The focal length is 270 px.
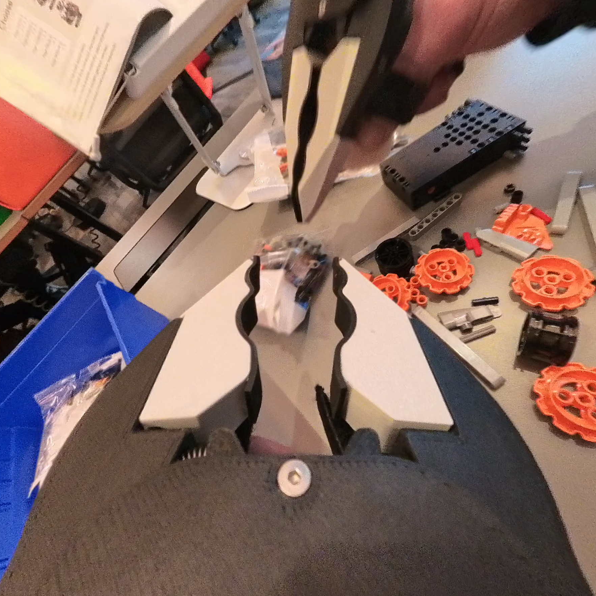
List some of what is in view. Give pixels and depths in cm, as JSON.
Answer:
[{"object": "black perforated box", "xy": [463, 153], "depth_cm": 23.2}, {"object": "instruction sheet", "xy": [61, 37], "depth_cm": 24.3}]

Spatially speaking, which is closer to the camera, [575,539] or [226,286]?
[226,286]

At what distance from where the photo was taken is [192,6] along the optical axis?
26.1cm

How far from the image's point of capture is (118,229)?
235.3 centimetres

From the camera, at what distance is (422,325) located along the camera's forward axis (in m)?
0.09

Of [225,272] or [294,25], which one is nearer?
[294,25]

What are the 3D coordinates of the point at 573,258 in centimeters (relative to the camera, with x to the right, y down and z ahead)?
(19.0, -2.7, 18.6)

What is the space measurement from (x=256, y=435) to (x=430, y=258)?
20.6 centimetres

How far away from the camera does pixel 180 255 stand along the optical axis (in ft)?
1.32

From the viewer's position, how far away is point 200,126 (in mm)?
1231

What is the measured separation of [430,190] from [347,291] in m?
0.20

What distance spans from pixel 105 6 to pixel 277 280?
29.1 centimetres

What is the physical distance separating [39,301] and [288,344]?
1812mm

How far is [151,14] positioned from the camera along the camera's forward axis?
252 mm

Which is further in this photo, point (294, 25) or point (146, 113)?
point (146, 113)

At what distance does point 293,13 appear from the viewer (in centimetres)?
16.0

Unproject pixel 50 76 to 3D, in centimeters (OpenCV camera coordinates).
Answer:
(-23.6, -21.2, 25.2)

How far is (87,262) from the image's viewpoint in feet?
5.73
